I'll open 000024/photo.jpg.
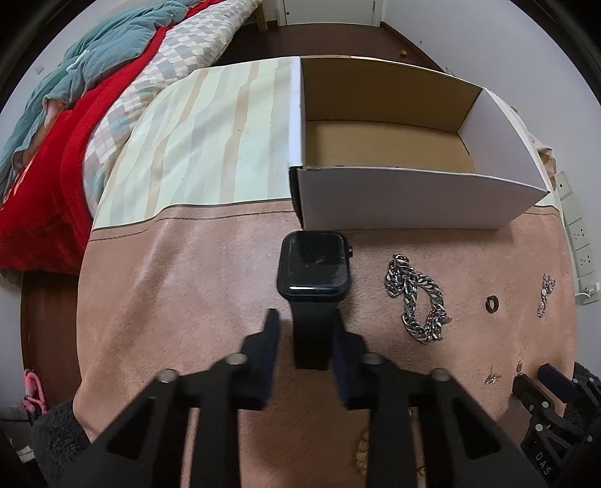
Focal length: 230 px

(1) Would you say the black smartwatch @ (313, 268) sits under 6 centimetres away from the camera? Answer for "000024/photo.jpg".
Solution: No.
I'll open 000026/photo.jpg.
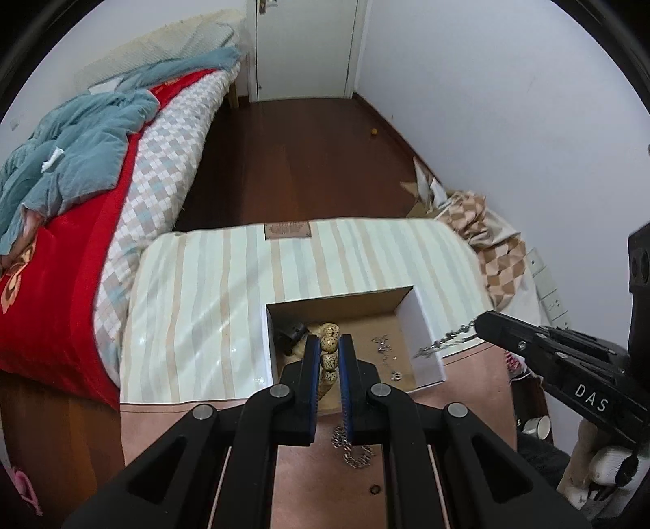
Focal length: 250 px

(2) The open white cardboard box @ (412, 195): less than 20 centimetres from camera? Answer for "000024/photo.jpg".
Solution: Yes.
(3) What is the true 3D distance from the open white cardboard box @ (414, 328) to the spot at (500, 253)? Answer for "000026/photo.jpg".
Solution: 64.0 centimetres.
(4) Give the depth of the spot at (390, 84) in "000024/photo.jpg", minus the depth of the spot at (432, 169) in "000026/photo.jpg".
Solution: -105.2 centimetres.
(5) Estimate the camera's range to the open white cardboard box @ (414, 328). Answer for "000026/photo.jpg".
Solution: 28.9 centimetres.
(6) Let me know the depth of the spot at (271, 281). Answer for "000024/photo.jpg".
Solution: 14.9 centimetres.
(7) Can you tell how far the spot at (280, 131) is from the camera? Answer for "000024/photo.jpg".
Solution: 18.8 centimetres.
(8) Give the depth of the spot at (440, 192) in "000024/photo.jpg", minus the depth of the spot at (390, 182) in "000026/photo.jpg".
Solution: -113.0 centimetres.
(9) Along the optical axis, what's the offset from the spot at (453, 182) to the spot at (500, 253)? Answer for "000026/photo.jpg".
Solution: -37.1 centimetres.
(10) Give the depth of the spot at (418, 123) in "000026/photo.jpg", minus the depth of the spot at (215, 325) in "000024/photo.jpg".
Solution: 104.6 centimetres.
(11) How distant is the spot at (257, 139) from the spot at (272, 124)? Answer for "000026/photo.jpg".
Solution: 24.3 centimetres.
